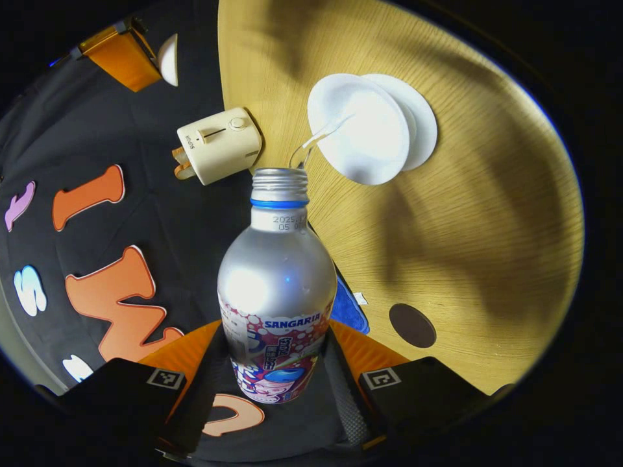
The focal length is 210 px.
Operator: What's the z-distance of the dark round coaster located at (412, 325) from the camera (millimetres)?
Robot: 255 mm.
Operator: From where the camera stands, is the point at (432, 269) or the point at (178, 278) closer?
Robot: The point at (432, 269).
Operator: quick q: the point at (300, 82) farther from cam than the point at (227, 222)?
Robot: No.
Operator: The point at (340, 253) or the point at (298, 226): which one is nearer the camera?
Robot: The point at (298, 226).
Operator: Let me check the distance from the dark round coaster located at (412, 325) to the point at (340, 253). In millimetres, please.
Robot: 187 mm.
